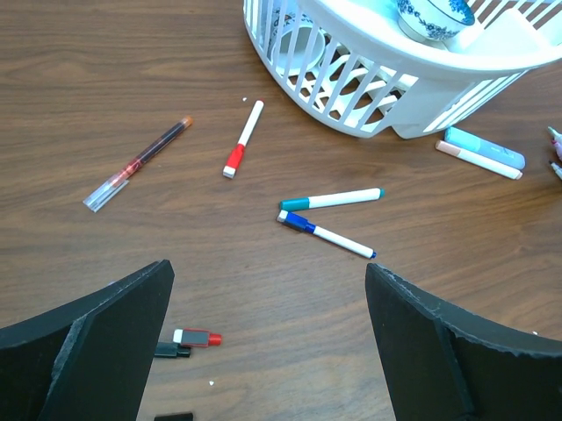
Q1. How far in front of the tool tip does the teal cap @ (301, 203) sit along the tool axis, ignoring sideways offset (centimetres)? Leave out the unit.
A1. 17.0

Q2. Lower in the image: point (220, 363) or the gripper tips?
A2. point (220, 363)

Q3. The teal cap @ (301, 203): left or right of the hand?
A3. right

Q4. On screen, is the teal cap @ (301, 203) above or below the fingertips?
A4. above

